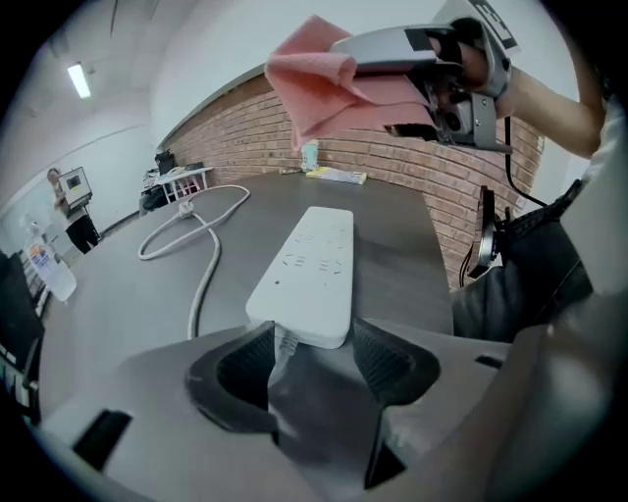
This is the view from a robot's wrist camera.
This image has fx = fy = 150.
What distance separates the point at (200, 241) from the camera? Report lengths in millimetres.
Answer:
229 millimetres
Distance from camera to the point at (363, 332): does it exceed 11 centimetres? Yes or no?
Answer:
no
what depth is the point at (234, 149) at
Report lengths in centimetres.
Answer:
112.8 centimetres
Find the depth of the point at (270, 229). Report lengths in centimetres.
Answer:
26.5 centimetres
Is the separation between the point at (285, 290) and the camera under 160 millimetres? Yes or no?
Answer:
yes
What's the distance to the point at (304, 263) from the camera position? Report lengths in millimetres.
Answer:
153 millimetres
